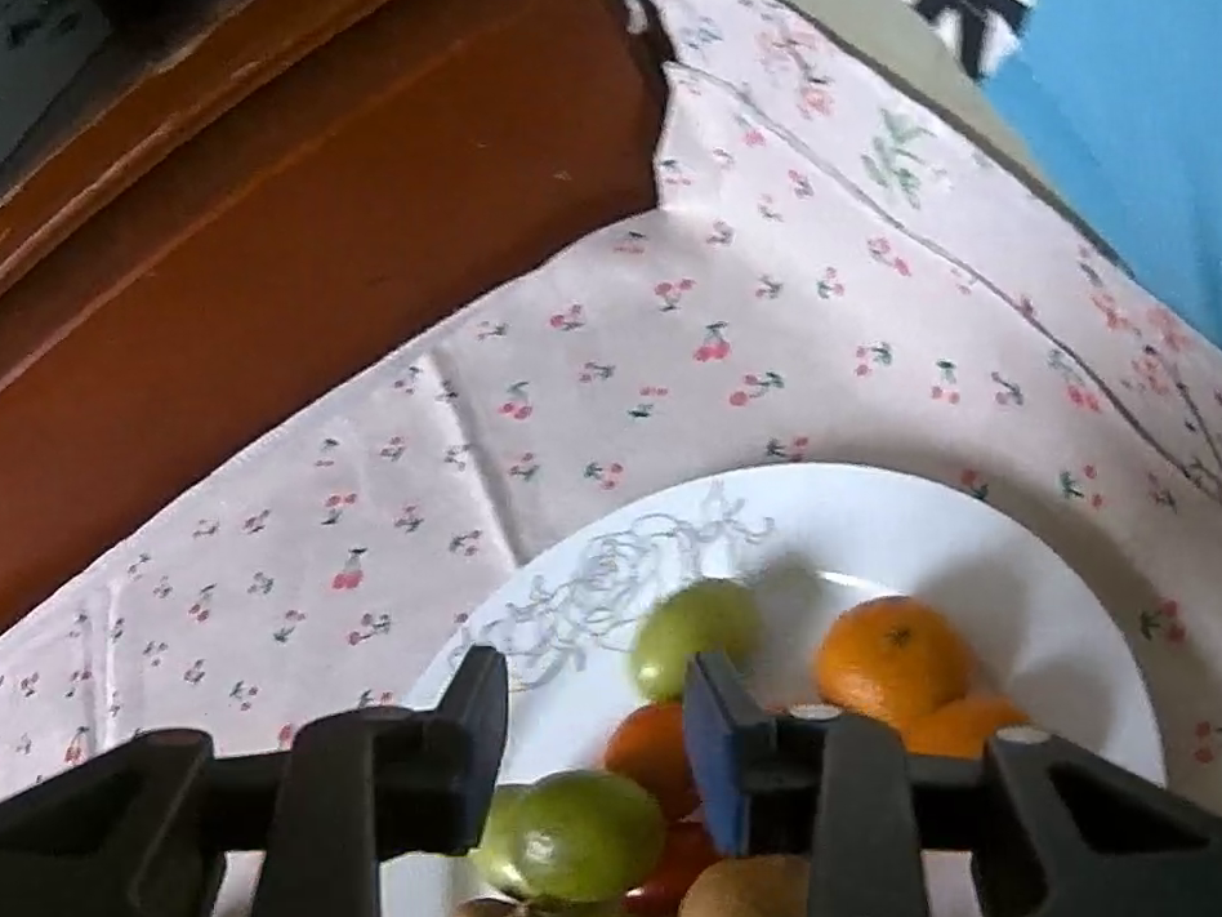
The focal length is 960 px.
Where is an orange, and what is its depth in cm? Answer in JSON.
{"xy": [890, 658], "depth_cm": 19.9}
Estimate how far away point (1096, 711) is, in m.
0.185
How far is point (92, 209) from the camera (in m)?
0.324
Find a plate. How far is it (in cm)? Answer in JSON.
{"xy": [817, 535], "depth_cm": 25.6}
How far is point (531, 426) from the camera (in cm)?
35.3
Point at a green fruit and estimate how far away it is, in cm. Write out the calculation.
Location: (703, 617)
Edge pixels: (631, 671), (755, 603)
Size in the image = sqrt((755 - 631)**2 + (671 - 603)**2) = 141 px
Actual size ~ 3.6 cm
Depth = focal length * actual size / size in the image = 960 * 3.6 / 141 = 24.5 cm
